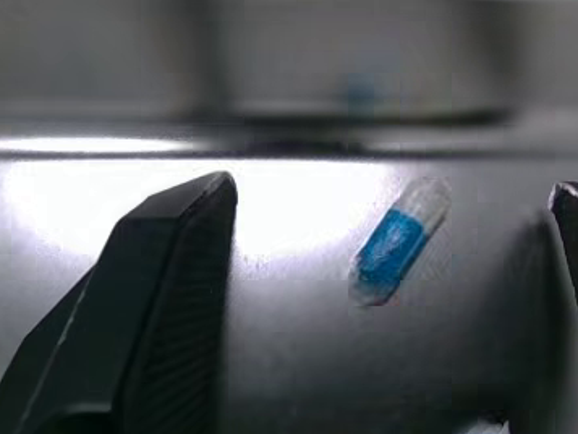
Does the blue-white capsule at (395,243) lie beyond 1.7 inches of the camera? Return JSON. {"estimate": true}
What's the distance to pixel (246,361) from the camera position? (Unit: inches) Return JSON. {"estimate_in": 3.8}
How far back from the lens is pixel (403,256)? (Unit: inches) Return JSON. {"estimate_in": 3.9}
